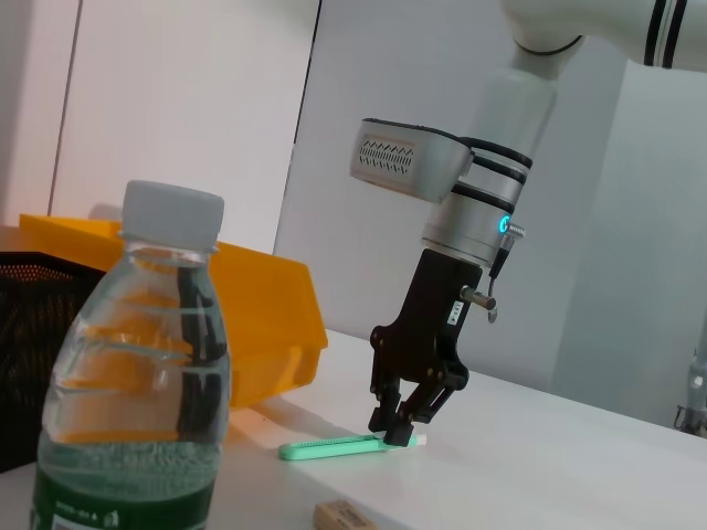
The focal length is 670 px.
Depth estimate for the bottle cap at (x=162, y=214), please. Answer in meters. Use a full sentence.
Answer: The depth of the bottle cap at (x=162, y=214) is 0.213 meters.
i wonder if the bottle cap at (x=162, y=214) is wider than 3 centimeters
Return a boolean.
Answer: false
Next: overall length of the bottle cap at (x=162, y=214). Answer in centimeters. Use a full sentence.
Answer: Measured along its longest side, the bottle cap at (x=162, y=214) is about 3.1 centimeters.
